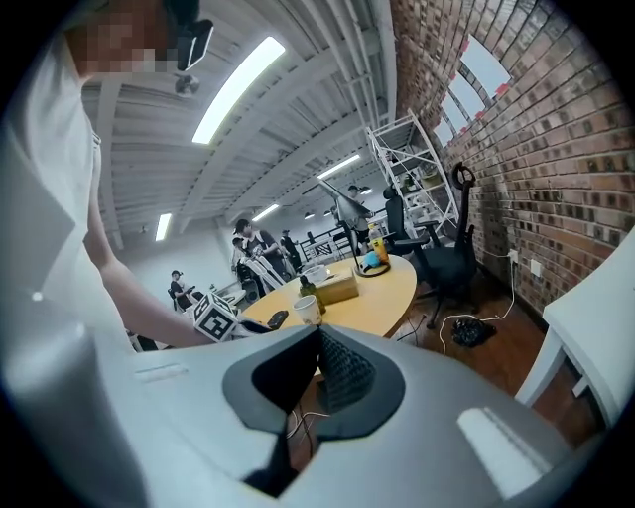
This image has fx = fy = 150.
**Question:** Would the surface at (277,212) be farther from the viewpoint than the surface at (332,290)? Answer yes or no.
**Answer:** yes

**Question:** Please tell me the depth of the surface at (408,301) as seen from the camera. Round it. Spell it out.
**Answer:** thirty-seven centimetres

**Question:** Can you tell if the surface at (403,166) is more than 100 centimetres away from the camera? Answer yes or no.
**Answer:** yes

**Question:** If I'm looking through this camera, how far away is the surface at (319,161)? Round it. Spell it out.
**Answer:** three hundred eighty-six centimetres

